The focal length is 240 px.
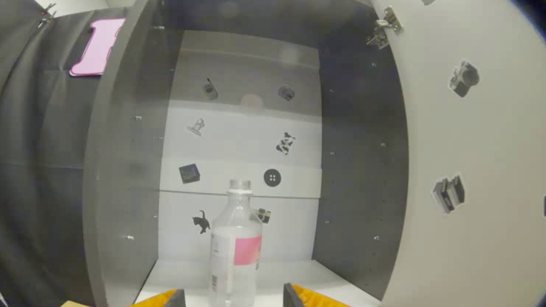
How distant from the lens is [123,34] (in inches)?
6.44

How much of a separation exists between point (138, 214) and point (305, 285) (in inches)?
11.89

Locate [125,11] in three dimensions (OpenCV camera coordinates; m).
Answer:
(-0.571, -0.708, 0.668)

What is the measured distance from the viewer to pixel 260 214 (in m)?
0.469

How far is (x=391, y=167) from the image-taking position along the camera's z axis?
0.325 metres

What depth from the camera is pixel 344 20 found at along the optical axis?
41.9 centimetres

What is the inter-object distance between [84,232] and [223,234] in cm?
13.8

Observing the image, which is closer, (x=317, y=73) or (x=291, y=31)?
(x=291, y=31)

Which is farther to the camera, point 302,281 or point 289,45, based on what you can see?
point 289,45

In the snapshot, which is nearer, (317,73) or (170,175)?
(170,175)

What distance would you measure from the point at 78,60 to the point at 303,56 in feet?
2.493

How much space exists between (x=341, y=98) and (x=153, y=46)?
37.7 centimetres

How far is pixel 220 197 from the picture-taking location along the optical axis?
1.474 feet

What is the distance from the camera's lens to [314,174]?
0.521m

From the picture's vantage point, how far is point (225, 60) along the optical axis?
521 mm

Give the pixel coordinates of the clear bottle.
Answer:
(236, 250)

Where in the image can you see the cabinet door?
(486, 183)

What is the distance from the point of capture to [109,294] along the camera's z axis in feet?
0.444

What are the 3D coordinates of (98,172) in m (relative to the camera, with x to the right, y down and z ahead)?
(-0.135, 0.015, 0.145)
